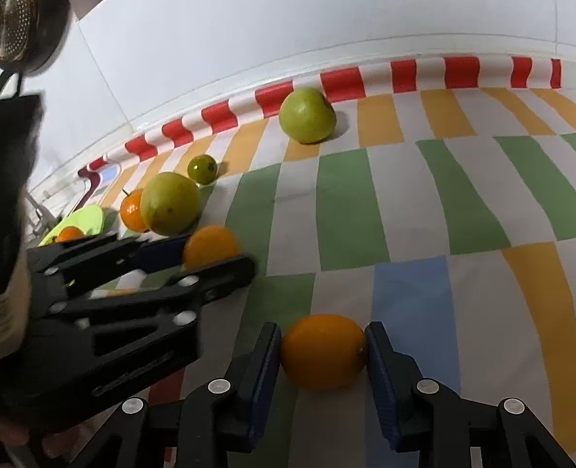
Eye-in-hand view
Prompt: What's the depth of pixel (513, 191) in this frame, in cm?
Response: I'd estimate 14.9 centimetres.

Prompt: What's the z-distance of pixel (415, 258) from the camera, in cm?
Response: 14.4 centimetres from the camera.

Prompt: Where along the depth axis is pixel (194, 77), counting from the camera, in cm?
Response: Close to 32.2 centimetres.

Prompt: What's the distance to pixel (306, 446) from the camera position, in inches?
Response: I'd say 3.9 inches.

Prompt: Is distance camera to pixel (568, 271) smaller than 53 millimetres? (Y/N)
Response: N

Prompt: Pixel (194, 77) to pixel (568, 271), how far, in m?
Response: Around 0.403 metres.

